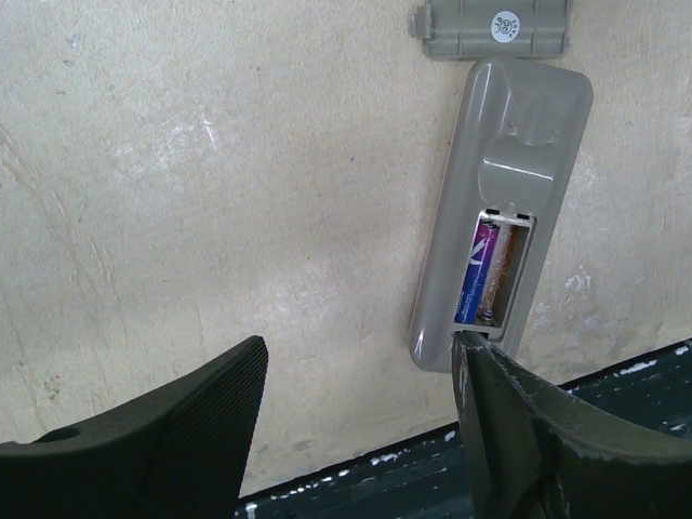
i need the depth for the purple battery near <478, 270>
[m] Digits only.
0.185
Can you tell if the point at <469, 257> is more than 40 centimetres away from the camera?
No.
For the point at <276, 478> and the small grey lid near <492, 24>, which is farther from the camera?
point at <276, 478>
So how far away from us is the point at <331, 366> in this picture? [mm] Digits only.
221
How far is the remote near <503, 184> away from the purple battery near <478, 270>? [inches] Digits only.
1.4
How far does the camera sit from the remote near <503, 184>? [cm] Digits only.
17.4
